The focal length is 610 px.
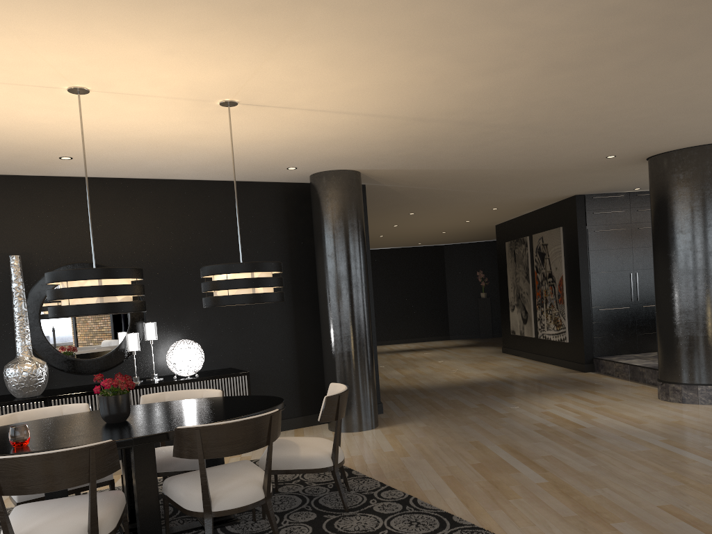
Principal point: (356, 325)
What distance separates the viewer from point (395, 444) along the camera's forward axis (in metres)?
5.79

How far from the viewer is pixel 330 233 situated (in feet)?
20.9

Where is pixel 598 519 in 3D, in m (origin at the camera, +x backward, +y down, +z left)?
(-3.62, 1.15, -1.43)

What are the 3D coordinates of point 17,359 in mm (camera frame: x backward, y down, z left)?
(-5191, 282, 2861)

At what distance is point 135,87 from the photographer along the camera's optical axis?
361cm

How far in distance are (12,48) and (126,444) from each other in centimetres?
203

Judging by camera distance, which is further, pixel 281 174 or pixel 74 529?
pixel 281 174

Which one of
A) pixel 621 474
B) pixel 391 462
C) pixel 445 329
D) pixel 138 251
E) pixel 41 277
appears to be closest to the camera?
pixel 621 474

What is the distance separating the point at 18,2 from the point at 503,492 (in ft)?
12.6

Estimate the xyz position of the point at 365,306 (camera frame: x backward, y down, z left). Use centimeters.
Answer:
(-650, -20, -10)

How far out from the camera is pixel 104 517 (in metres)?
3.08

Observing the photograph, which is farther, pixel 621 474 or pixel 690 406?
pixel 690 406

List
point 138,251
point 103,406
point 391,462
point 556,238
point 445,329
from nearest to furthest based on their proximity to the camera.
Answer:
point 103,406
point 391,462
point 138,251
point 556,238
point 445,329

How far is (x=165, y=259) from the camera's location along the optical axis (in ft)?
20.2

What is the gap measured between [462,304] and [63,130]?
14.2 m

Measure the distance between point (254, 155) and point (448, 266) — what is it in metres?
12.6

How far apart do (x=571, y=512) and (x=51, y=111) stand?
13.6ft

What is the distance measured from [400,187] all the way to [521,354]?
224 inches

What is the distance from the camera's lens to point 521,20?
308cm

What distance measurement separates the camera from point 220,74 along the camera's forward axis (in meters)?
3.50

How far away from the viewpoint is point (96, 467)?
116 inches

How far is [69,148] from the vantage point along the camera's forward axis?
4.81m
